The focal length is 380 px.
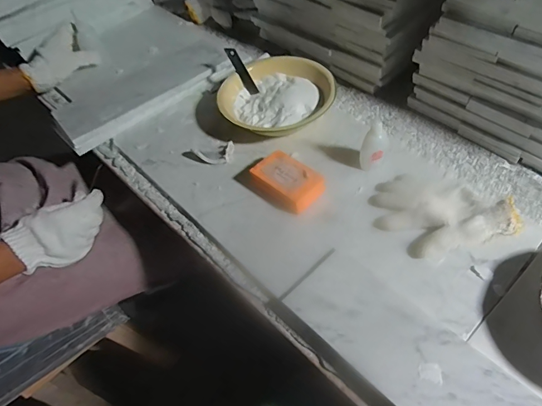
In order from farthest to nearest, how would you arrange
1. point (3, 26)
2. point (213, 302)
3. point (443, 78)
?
1. point (213, 302)
2. point (3, 26)
3. point (443, 78)

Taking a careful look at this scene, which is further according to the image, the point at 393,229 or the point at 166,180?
the point at 166,180

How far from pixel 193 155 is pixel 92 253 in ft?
0.752

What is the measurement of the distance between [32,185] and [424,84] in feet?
2.242

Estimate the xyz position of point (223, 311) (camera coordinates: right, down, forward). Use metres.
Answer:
(-0.117, 0.284, 1.004)

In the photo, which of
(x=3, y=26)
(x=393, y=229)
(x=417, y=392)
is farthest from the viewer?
(x=3, y=26)

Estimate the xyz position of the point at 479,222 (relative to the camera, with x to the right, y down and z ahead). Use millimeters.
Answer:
(264, 25, 451)

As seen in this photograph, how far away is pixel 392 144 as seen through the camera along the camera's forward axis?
1.943ft

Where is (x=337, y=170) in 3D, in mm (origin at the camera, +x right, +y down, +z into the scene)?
(103, -47, 569)

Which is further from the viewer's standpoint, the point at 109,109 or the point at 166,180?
the point at 109,109

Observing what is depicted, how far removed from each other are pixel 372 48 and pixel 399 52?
0.162 feet

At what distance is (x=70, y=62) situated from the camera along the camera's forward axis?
0.803 meters

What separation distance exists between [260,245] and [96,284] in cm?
32.1

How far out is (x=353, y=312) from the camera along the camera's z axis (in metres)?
0.419

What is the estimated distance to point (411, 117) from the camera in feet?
2.079

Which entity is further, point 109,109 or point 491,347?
point 109,109

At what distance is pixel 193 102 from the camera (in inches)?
28.98

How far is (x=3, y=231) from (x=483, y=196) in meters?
0.692

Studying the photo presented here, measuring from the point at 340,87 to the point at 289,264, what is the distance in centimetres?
38.7

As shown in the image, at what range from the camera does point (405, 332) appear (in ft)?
1.285

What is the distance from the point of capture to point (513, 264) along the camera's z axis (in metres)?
0.429

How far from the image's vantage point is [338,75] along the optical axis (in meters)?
0.718

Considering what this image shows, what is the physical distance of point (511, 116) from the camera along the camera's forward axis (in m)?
0.515
